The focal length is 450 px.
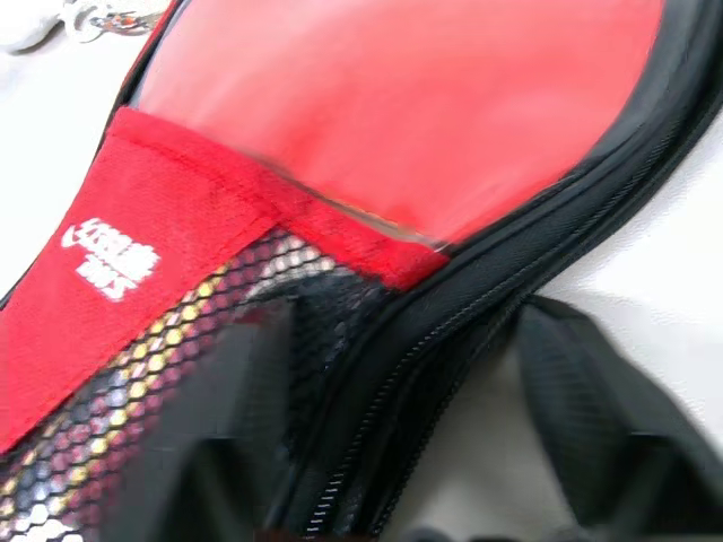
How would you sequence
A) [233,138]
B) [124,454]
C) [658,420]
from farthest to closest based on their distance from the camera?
1. [233,138]
2. [124,454]
3. [658,420]

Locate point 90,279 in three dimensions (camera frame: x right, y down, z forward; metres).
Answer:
(-0.065, 0.002, 0.109)

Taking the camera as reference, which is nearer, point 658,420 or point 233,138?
point 658,420

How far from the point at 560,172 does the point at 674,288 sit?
0.124 feet

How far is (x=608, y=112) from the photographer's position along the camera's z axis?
0.313 ft

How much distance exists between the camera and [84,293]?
107 millimetres

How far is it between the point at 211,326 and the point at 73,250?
1.87 inches

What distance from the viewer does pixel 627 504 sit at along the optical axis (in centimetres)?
6.8

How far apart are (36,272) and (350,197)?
0.088m

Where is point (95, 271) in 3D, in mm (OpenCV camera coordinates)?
(-64, 0, 109)

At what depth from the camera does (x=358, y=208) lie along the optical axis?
0.106 metres

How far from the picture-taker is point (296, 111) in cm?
12.0

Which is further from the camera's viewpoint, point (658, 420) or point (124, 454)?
point (124, 454)

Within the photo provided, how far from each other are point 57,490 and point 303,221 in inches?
3.01

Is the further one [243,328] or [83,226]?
[83,226]

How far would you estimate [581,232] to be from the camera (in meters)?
0.094

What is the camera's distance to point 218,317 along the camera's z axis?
3.83 inches

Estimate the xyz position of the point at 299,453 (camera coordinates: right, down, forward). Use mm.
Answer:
(-11, 37, 91)

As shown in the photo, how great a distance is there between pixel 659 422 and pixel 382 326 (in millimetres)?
48

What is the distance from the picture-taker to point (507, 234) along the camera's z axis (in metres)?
0.091

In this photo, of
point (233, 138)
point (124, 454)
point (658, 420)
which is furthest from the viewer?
point (233, 138)

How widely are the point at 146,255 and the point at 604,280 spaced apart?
0.358 feet

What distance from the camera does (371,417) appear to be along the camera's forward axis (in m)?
0.093
